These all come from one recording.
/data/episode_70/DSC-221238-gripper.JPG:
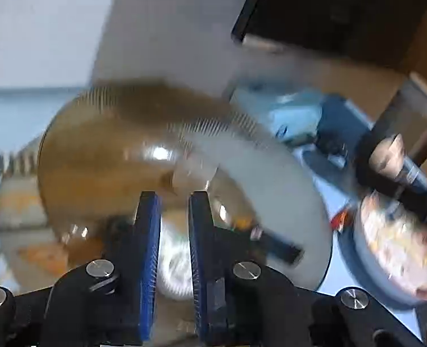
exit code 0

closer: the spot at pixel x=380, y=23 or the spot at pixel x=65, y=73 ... The spot at pixel x=65, y=73
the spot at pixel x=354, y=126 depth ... 57 cm
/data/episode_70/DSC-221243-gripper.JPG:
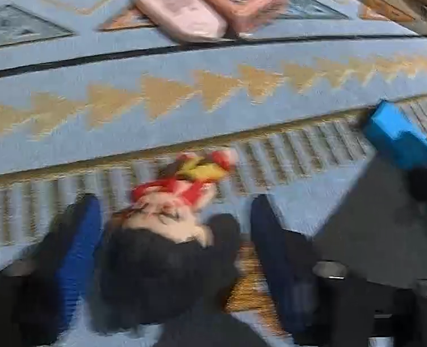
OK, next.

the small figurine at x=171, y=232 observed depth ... 10 cm
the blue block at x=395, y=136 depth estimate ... 17 cm
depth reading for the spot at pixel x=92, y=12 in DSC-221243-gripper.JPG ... 18 cm
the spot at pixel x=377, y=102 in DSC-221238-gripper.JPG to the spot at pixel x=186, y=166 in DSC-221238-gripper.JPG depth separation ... 47 cm
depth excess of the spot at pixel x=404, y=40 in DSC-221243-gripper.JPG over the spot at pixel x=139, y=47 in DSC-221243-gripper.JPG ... 7 cm
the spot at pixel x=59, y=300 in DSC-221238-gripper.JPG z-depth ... 7 cm
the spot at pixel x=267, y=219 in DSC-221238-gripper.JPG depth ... 39 cm
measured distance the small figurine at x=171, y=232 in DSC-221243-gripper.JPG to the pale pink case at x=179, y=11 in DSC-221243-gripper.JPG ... 13 cm
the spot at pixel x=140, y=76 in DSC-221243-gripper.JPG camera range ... 17 cm
